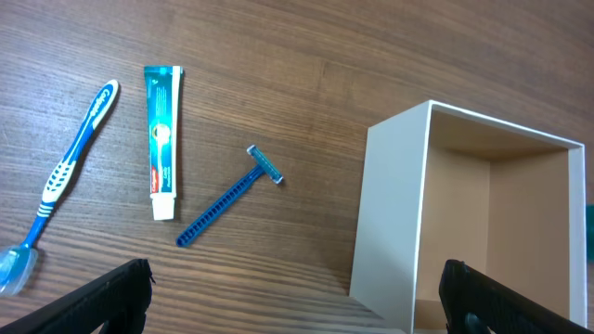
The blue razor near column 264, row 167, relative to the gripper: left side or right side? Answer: Should be left.
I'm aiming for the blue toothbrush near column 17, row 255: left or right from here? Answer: Hmm, left.
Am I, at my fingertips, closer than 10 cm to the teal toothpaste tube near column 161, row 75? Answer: No.
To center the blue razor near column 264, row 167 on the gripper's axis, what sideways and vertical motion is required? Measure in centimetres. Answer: Aligning the claw with the blue razor near column 264, row 167 in the gripper's own frame takes 3.1 cm to the left and 5.5 cm down.
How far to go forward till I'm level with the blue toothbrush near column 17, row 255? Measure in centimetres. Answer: About 10.3 cm.
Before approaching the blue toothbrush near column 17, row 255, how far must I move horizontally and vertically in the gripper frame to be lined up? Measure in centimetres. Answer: Move the gripper 21.3 cm to the left and 8.8 cm down.
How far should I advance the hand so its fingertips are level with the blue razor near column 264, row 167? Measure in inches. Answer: 7.5 in from the fingertips.
